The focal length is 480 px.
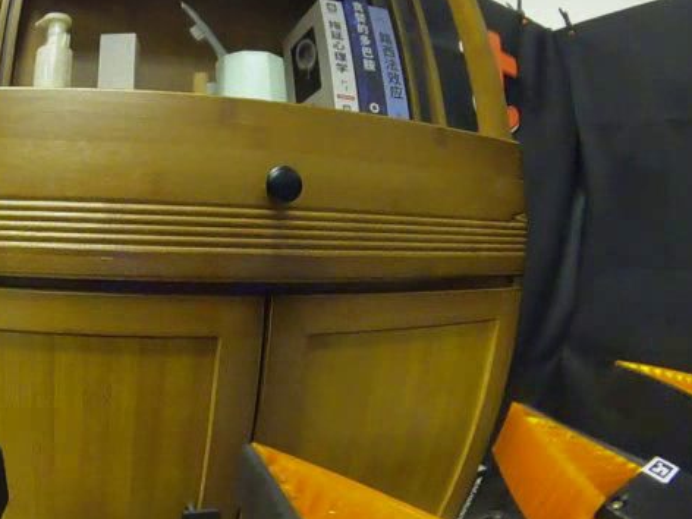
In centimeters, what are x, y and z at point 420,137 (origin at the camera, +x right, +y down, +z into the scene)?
(6.8, -10.9, 37.9)

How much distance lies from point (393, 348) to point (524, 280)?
164mm

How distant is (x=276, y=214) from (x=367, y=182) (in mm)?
80

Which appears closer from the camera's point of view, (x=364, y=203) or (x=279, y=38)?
(x=364, y=203)

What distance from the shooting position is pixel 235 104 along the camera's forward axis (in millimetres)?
302

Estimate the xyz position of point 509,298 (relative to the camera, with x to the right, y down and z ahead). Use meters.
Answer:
(0.164, 0.042, 0.439)

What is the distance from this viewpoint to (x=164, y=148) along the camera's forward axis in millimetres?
277

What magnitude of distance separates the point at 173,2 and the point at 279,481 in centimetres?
74.9

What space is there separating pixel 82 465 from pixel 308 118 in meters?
0.326

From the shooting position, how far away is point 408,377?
0.387 meters

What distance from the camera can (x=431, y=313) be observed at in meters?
0.390

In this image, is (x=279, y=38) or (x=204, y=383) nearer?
(x=204, y=383)

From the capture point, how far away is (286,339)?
1.087 ft

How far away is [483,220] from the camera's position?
41.0 centimetres

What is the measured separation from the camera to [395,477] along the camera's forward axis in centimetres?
40.0

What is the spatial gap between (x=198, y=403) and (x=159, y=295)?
0.093 m

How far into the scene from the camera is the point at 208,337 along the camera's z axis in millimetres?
300

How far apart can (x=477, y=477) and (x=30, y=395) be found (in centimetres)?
44.6

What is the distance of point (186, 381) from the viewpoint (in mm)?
296

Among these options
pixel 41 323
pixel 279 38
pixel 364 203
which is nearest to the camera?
pixel 41 323

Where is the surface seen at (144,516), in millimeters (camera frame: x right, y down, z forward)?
(-126, 227, 288)

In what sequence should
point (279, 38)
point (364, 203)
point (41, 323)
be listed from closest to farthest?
point (41, 323)
point (364, 203)
point (279, 38)
